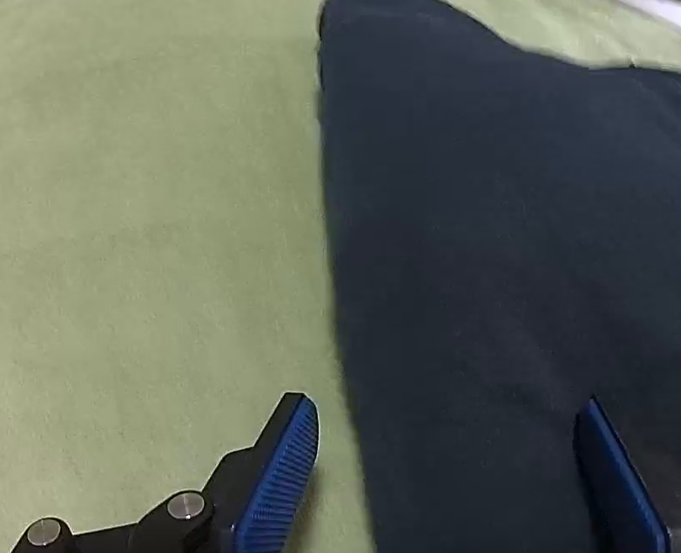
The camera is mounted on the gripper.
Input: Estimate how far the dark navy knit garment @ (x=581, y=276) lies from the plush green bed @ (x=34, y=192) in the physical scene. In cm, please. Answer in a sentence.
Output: The vector from the plush green bed @ (x=34, y=192) to the dark navy knit garment @ (x=581, y=276) has a length of 23.3 centimeters.
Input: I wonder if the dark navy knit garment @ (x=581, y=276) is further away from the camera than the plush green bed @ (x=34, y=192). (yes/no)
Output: no
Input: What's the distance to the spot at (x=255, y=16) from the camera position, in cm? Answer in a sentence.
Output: The distance from the camera to the spot at (x=255, y=16) is 33.6 centimeters.
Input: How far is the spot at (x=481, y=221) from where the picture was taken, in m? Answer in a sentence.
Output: The spot at (x=481, y=221) has a depth from the camera of 0.154 meters.
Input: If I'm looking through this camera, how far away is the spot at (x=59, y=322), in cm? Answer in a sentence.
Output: The distance from the camera to the spot at (x=59, y=322) is 17.2 centimeters.
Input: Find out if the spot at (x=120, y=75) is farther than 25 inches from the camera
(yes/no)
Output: no
